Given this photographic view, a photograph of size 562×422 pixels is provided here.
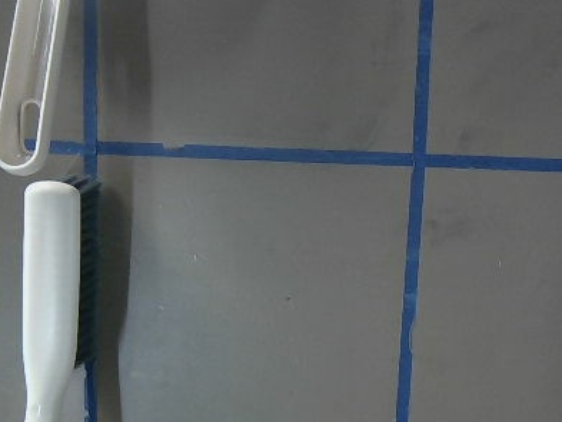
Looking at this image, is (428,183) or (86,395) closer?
(428,183)

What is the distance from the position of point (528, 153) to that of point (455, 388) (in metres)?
0.186

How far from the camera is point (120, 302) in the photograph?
51.6 centimetres

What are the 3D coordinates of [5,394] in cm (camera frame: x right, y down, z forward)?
(-21.7, 14.5, 53.3)

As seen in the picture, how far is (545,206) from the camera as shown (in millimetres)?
477

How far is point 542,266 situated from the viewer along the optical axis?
0.482 metres

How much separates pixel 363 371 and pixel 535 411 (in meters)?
0.137

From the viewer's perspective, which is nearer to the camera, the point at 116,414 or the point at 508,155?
the point at 508,155

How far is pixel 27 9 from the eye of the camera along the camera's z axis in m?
0.438

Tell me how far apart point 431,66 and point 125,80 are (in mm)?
224

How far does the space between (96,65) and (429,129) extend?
0.815 feet

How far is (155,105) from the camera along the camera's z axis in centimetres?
49.9

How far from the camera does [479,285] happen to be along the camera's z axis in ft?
1.600

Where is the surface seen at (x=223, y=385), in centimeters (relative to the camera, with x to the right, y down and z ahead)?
(-4.4, 13.6, 51.5)

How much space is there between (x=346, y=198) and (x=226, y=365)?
0.524 ft

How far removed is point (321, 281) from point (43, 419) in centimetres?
21.9

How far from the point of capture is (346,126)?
0.486 metres

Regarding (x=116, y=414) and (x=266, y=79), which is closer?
(x=266, y=79)

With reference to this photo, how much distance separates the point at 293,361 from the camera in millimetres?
508

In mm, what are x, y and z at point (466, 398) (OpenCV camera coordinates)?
(144, 145, 497)

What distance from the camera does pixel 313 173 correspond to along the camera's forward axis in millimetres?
492
